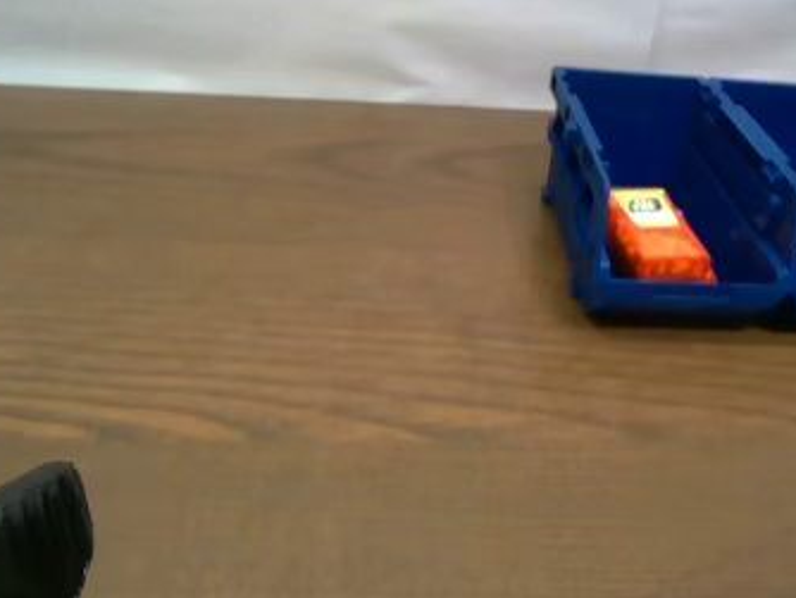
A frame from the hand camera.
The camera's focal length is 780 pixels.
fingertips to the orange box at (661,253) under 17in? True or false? True.
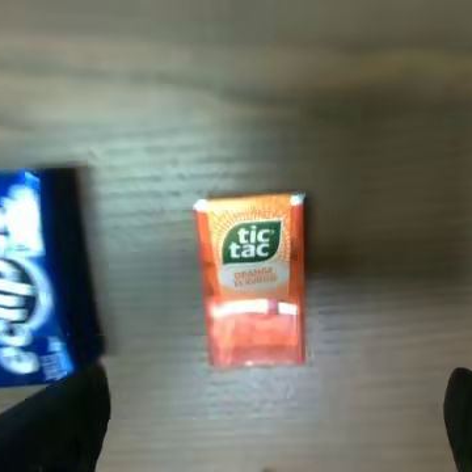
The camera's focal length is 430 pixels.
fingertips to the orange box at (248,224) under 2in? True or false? False.
